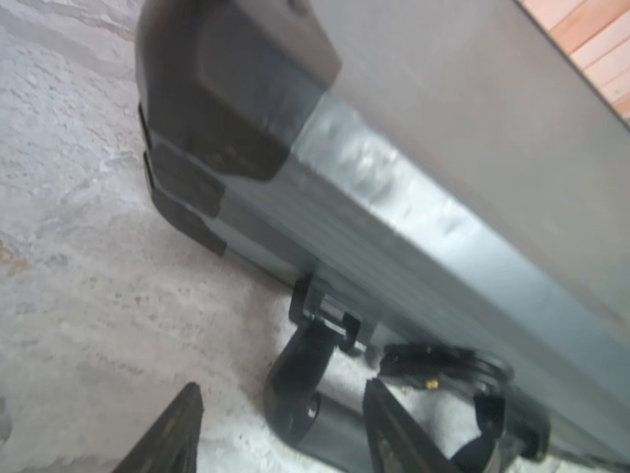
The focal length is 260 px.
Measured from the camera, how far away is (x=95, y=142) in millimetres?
122

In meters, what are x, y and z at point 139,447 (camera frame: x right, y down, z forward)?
(-0.042, 0.047, 0.058)

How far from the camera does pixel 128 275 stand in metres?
0.11

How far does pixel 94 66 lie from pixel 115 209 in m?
0.08

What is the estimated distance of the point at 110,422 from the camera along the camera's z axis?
0.09 m

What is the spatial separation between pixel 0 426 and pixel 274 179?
12.5 centimetres

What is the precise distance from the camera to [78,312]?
3.88 inches

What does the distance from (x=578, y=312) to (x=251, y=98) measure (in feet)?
0.33

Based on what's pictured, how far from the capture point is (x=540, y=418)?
0.14m

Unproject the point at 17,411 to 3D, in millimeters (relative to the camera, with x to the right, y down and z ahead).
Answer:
(-107, 59, 81)

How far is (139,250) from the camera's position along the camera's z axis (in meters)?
0.12

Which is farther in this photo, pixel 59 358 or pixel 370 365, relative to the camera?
pixel 370 365

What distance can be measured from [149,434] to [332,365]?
4.18 inches

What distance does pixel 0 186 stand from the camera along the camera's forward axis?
97mm

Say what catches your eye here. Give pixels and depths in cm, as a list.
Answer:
- handle [297, 369]: 11.1 cm

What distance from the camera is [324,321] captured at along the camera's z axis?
117 millimetres

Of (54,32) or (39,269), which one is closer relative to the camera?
(39,269)

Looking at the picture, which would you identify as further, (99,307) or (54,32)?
(54,32)
